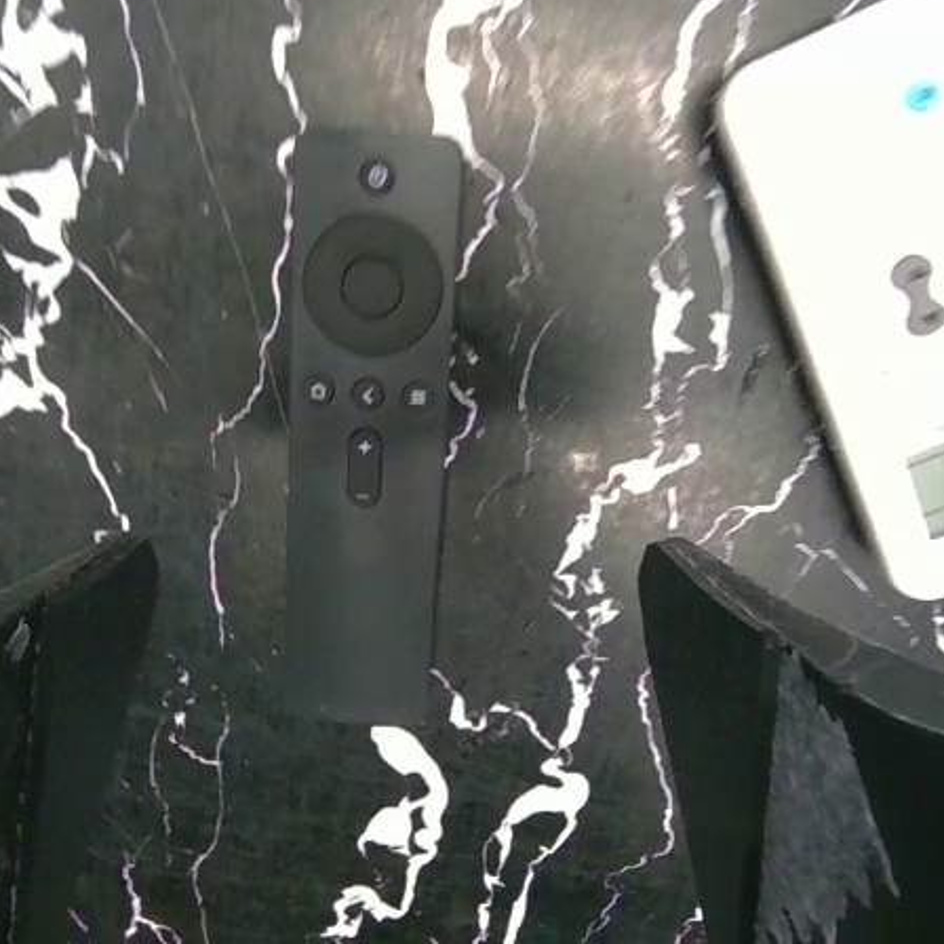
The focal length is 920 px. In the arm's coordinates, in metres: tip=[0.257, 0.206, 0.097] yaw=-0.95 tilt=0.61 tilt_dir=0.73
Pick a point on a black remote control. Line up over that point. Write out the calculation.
Black remote control: at (380, 184)
Spot straight below the gripper: (426, 440)
Offset right in the picture ≈ -0.010 m
Offset up in the picture ≈ 0.060 m
Picture right, in the arm's axes = (cos(yaw), sin(yaw)) = (cos(-0.95), sin(-0.95)) = (0.582, -0.813)
Picture up, in the arm's axes = (-sin(yaw), cos(yaw)) = (0.813, 0.582)
Move = offset right × picture right + offset up × picture up = -0.010 × (0.582, -0.813) + 0.060 × (0.813, 0.582) = (0.043, 0.043) m
Goal = tip + move = (0.257, 0.206) + (0.043, 0.043) = (0.300, 0.249) m
Length of the move = √(0.043² + 0.043²) = 0.061 m
Lined up to begin with (within 0.02 m)? 0.061 ≥ 0.02, so no
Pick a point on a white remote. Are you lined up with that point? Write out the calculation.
White remote: at (856, 127)
Spot straight below the gripper: (426, 440)
Offset right in the picture ≈ 0.091 m
Offset up in the picture ≈ 0.070 m
Picture right, in the arm's axes = (cos(yaw), sin(yaw)) = (cos(-0.95), sin(-0.95)) = (0.582, -0.813)
Picture up, in the arm's axes = (-sin(yaw), cos(yaw)) = (0.813, 0.582)
Move = offset right × picture right + offset up × picture up = 0.091 × (0.582, -0.813) + 0.070 × (0.813, 0.582) = (0.110, -0.033) m
Goal = tip + move = (0.257, 0.206) + (0.110, -0.033) = (0.367, 0.173) m
Length of the move = √(0.110² + (-0.033)²) = 0.115 m
Lined up (within 0.02 m)? 0.115 ≥ 0.02, so no
